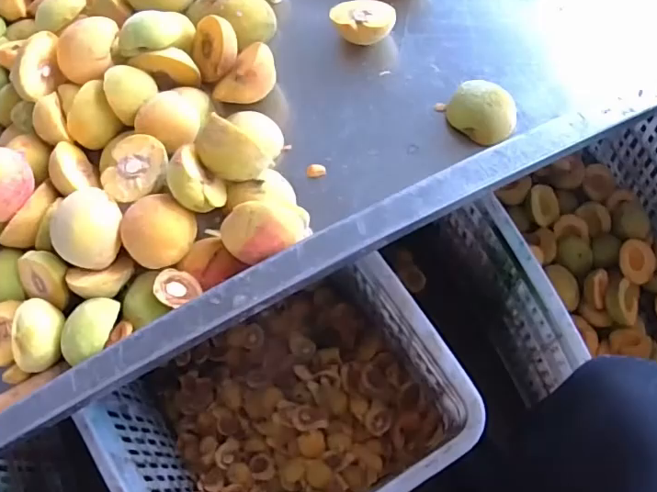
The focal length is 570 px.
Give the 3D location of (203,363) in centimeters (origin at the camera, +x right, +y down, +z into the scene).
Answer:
(-18.4, 17.1, 80.9)

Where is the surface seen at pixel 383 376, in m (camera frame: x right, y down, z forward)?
(0.072, 0.163, 0.704)

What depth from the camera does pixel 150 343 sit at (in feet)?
1.250

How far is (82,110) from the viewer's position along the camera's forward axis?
1.507ft

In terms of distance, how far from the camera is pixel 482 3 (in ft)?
1.810

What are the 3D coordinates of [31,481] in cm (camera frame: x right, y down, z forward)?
(-42.1, 32.1, 67.2)

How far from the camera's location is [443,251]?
82.3 cm

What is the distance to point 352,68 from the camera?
52.9 cm

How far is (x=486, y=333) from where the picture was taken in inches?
31.24

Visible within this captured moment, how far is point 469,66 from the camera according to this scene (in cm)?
51.4

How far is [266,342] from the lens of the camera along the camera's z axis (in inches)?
31.39

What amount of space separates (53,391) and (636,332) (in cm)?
73.4

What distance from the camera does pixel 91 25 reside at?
466mm
